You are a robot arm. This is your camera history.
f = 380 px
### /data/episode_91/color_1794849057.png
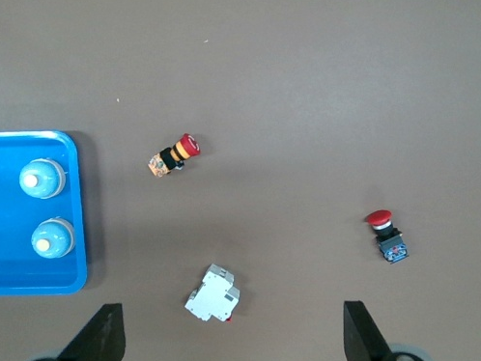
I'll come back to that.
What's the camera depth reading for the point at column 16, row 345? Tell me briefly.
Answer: 66.8 cm.
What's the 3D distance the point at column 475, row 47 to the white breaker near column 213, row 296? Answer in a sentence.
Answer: I get 55.5 cm.
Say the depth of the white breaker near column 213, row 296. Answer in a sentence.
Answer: That's 58.9 cm.
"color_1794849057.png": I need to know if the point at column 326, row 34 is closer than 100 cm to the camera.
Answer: yep
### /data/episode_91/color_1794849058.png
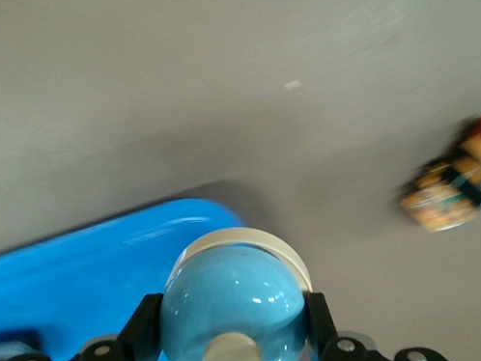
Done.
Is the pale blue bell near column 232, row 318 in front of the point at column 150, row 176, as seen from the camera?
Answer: yep
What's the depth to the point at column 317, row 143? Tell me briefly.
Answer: Estimated at 25.3 cm.
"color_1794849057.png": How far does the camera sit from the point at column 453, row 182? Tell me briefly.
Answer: 57.2 cm, roughly.
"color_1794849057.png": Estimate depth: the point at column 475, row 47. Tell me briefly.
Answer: 54.2 cm, roughly.
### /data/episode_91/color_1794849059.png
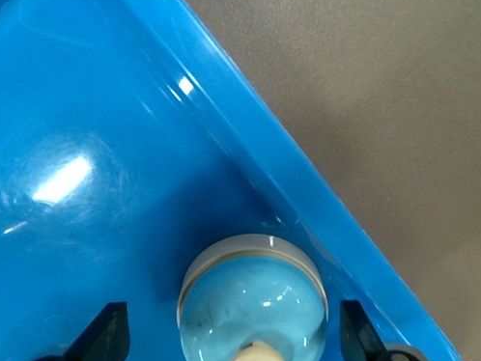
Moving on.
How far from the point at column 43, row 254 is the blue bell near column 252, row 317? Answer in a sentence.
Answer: They're about 9.7 cm apart.
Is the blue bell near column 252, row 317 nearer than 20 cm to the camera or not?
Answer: yep
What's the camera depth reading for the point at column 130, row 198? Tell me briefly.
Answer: 15.7 cm or so.
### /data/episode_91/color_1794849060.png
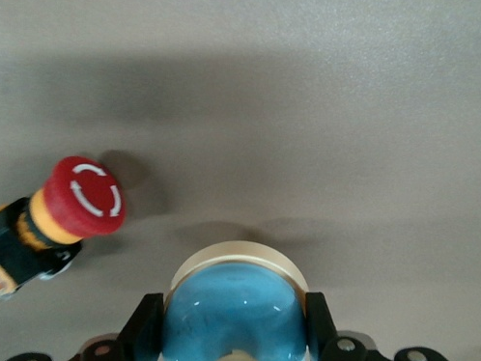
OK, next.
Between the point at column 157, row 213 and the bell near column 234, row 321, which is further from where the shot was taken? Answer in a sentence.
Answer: The point at column 157, row 213 lies farther out.
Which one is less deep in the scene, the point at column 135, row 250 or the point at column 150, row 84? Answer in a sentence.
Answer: The point at column 150, row 84 is in front.
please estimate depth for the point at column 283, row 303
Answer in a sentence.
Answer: It's about 13.9 cm away.
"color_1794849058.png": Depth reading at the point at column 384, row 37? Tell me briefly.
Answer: About 23.3 cm from the camera.
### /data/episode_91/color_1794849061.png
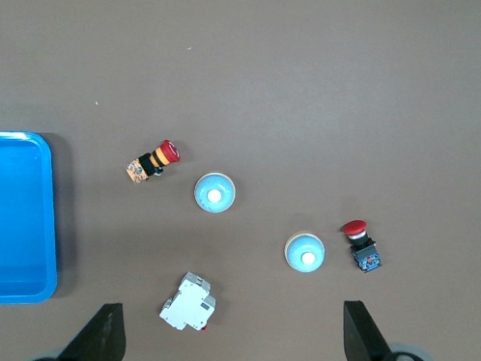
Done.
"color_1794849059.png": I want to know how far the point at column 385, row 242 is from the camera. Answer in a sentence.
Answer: I'd say 16.3 cm.
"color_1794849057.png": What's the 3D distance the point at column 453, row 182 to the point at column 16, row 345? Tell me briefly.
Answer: Somewhere around 78.3 cm.
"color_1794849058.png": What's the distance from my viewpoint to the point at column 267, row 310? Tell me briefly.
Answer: Maybe 13.1 cm.
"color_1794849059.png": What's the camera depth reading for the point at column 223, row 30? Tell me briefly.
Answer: Estimated at 14.0 cm.
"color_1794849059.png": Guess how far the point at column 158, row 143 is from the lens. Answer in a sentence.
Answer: Its depth is about 14.9 cm.
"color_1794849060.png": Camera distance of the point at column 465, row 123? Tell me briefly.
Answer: Estimated at 16.7 cm.
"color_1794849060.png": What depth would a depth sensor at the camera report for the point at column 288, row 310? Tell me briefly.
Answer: Roughly 13.8 cm from the viewpoint.
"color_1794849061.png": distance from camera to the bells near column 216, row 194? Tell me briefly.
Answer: Close to 56.6 cm.
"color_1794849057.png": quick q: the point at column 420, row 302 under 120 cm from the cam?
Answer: yep
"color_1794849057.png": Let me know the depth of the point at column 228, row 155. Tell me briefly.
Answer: Looks like 59.4 cm.
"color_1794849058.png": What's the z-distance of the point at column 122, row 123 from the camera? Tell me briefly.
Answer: About 26.0 cm from the camera.
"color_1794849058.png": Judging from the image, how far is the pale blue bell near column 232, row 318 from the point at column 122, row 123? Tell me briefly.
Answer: Straight line: 17.5 cm.
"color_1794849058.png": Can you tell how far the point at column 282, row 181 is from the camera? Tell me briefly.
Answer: Estimated at 26.1 cm.
